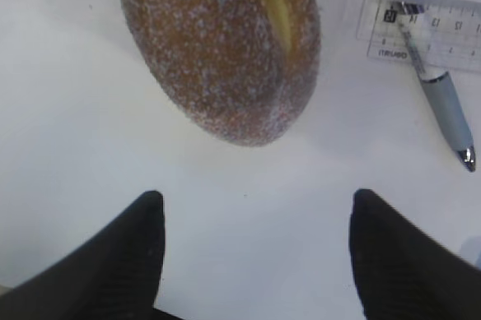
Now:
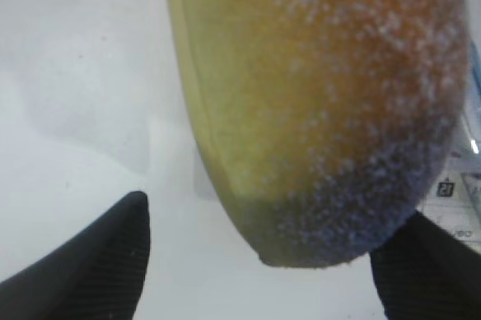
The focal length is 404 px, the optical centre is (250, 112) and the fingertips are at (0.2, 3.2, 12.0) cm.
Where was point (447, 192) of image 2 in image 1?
[391, 18]
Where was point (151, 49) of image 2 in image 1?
out of view
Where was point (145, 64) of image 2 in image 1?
out of view
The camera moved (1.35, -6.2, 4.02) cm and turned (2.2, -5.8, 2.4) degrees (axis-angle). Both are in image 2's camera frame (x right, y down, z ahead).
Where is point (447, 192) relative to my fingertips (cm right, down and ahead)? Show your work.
Same point in image 1: (391, 18)
Lens distortion: small
Without the rotation = (391, 18) rotated by (-2.2, 5.8, -2.4) degrees = (433, 24)
Disparity in y = 24 − 192 = -168 px
Pixels from centre = 24 − 112 = -88 px
Depth = (focal length × move down − pixels from centre × move ahead) ÷ disparity = (404 × (-6.2) − (-88) × 4.02) ÷ (-168) = (-2504.8 − (-353.76)) ÷ (-168) = -2151.04 ÷ (-168) = 12.8 cm
Right of the camera = (x − centre x) × depth ÷ focal length = (447 − 250) × 12.8 ÷ 404 = 6.2 cm
Down from the camera = (y − centre y) × depth ÷ focal length = (192 − 112) × 12.8 ÷ 404 = 2.5 cm
Offset = (right, down, depth) − fingertips = (6.2, 2.5, 12.8) − (0.2, 3.2, 12.0) = (6.0, -0.7, 0.8) cm
Between the fingers? no
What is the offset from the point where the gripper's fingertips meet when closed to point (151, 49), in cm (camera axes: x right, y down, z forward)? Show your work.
Same point in image 1: out of view, so can't triangulate
Estimated depth ≈ 12.9 cm
Right of the camera = (x − centre x) × depth ÷ focal length = (151 − 250) × 12.9 ÷ 404 = -3.2 cm
Down from the camera = (y − centre y) × depth ÷ focal length = (49 − 112) × 12.9 ÷ 404 = -2.0 cm
Offset = (right, down, depth) − fingertips = (-3.2, -2.0, 12.9) − (0.2, 3.2, 12.0) = (-3.4, -5.2, 0.9) cm
Between the fingers? no
